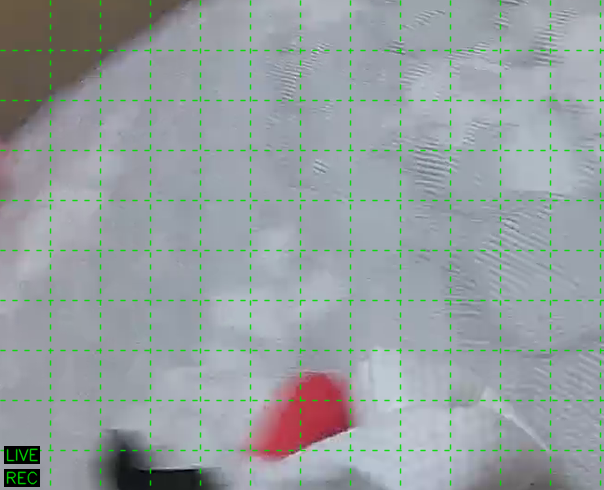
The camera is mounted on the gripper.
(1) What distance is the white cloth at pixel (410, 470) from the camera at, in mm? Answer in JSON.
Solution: {"answer_mm": 120}
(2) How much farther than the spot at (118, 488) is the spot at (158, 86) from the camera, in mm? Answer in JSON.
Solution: {"answer_mm": 294}
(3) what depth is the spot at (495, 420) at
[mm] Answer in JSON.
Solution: {"answer_mm": 132}
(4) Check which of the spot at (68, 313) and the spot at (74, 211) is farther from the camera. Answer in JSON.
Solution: {"answer": "spot at (74, 211)"}
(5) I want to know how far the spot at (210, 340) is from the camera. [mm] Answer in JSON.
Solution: {"answer_mm": 306}
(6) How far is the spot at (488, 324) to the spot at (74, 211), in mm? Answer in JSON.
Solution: {"answer_mm": 350}
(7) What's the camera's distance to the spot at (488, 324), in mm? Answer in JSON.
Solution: {"answer_mm": 226}
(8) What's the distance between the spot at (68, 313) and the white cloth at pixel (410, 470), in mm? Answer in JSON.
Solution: {"answer_mm": 328}
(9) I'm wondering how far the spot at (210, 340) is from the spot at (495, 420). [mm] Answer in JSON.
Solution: {"answer_mm": 192}
